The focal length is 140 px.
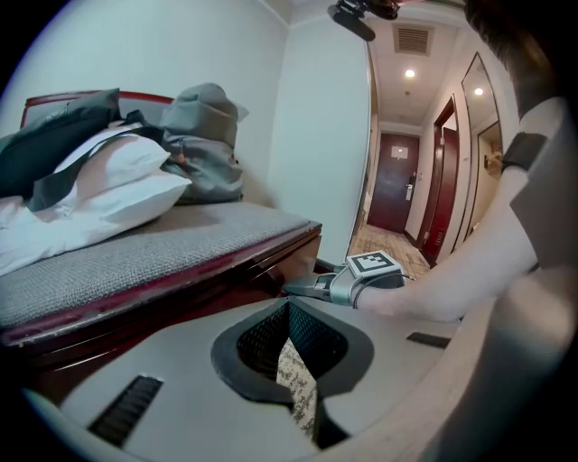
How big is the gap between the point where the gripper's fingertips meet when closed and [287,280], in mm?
161

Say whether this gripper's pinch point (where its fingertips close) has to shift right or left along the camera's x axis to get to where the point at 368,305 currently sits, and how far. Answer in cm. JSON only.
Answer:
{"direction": "right", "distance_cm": 8.8}

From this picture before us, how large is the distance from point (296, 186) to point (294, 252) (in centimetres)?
72.4

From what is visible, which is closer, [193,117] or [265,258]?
[265,258]

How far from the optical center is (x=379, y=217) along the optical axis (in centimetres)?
250.0

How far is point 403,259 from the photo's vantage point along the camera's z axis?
1.21 m

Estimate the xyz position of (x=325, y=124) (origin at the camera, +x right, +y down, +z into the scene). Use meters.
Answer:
(0.249, -0.651, 0.705)

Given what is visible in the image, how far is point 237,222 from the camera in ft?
0.79

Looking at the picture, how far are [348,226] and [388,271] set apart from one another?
671 mm

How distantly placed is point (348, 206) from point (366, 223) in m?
2.37

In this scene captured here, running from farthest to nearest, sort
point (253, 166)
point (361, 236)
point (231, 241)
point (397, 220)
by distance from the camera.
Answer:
1. point (397, 220)
2. point (361, 236)
3. point (253, 166)
4. point (231, 241)

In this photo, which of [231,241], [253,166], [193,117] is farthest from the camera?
[253,166]

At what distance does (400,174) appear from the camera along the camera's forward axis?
6.925 ft

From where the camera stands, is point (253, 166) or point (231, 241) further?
point (253, 166)

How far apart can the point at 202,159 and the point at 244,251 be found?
0.31 m

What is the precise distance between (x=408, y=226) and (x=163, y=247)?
10.295 ft

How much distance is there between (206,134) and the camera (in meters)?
0.30

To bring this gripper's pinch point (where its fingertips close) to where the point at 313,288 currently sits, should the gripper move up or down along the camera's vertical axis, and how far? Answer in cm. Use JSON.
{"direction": "down", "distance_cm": 3.8}

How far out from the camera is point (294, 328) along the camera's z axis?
0.303 feet

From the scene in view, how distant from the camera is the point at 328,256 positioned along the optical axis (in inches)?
34.31

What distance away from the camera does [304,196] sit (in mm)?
883

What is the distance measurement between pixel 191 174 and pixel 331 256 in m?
0.84

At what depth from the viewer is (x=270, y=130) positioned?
884mm

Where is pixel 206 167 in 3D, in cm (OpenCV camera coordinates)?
(-21.7, -17.3, 32.7)

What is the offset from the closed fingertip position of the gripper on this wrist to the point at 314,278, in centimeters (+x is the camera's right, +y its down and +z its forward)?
(4.1, 2.8, 11.0)

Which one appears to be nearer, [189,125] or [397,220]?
[189,125]

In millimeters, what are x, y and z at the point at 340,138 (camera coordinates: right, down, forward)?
(325, -537, 680)
